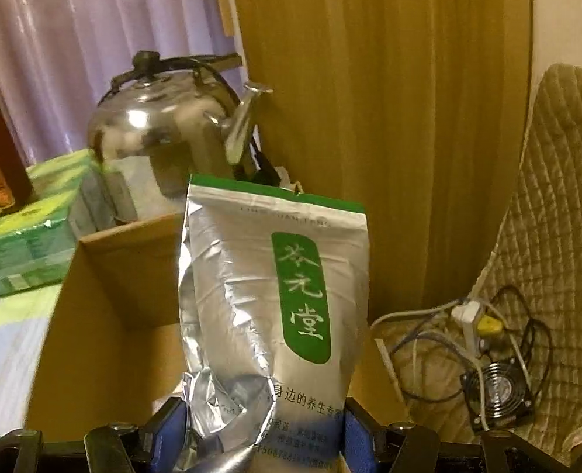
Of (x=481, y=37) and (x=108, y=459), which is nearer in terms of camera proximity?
(x=108, y=459)

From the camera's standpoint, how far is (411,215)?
0.82 meters

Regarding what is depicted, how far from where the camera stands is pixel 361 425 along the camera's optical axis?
102 mm

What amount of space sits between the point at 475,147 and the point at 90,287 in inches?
26.94

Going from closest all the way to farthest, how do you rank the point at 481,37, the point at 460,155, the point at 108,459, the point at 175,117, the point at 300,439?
the point at 108,459, the point at 300,439, the point at 175,117, the point at 481,37, the point at 460,155

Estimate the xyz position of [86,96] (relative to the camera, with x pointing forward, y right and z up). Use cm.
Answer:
(138.2, -70.7, 51.9)

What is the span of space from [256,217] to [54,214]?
448 millimetres

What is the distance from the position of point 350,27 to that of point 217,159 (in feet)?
0.96

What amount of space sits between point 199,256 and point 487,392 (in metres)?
0.65

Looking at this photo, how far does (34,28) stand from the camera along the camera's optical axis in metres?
1.18

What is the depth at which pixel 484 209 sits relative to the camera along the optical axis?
83.4 centimetres

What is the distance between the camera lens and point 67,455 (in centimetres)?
7.5

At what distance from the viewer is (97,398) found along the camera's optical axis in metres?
0.32

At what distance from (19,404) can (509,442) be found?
0.46 metres

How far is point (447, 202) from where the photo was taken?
81.2 centimetres

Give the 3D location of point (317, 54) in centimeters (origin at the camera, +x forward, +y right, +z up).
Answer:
(62.8, 4.2, 27.9)

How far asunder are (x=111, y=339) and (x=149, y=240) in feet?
0.35

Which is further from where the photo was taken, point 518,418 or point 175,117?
point 518,418

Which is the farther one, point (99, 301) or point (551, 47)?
point (551, 47)

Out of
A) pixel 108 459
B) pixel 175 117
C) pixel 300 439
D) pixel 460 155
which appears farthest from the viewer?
pixel 460 155

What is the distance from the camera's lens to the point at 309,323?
123 millimetres

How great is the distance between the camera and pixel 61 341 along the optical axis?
0.29 meters

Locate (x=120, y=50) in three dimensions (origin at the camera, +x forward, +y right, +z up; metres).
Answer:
(1.307, -0.552, 0.646)
